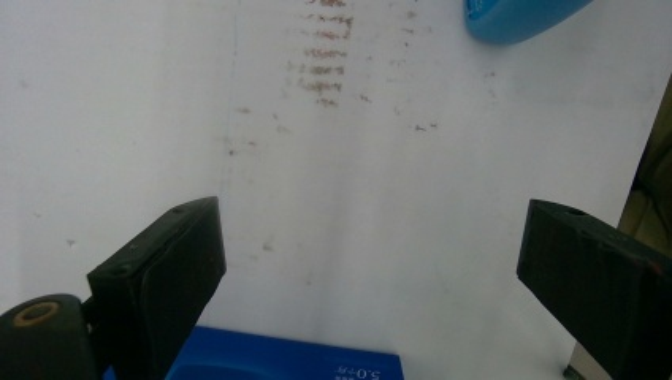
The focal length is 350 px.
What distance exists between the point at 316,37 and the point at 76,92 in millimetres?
177

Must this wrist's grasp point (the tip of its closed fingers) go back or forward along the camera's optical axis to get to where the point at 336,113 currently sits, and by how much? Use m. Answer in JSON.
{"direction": "forward", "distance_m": 0.132}

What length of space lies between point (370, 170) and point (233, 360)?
0.17m

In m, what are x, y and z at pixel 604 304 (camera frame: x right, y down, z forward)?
(0.053, 0.022, 0.067)

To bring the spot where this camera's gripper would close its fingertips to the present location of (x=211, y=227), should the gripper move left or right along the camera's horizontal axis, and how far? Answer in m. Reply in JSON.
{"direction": "left", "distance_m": 0.042}

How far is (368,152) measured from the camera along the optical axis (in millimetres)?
250

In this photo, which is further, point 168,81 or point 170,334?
point 168,81

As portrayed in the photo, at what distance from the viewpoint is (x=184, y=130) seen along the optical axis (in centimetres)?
25.0

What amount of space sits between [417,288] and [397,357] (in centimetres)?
6.0

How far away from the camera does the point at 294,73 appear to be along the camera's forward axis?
241 mm

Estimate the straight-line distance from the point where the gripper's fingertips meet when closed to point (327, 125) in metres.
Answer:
0.14

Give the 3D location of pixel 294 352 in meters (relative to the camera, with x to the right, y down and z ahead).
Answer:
(-0.033, 0.126, 0.267)

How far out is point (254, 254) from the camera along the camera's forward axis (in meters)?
0.27

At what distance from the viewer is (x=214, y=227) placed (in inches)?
3.56

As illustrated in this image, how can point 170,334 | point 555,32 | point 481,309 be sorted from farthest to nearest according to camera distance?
point 481,309, point 555,32, point 170,334

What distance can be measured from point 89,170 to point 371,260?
0.736 feet

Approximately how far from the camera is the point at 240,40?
0.24 meters

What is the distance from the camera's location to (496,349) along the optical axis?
0.916 ft

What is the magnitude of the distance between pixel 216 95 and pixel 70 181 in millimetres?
132

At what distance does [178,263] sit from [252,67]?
199 mm

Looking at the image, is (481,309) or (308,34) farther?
(481,309)

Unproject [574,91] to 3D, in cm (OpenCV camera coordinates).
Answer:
(16.7, -7.0, 24.0)

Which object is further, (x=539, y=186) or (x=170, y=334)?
(x=539, y=186)

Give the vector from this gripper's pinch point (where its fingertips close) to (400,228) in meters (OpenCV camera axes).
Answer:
(0.039, 0.022, 0.147)

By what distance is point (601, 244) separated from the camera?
0.07 meters

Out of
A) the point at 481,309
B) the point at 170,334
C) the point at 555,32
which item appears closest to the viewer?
the point at 170,334

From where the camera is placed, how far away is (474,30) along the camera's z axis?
22.5cm
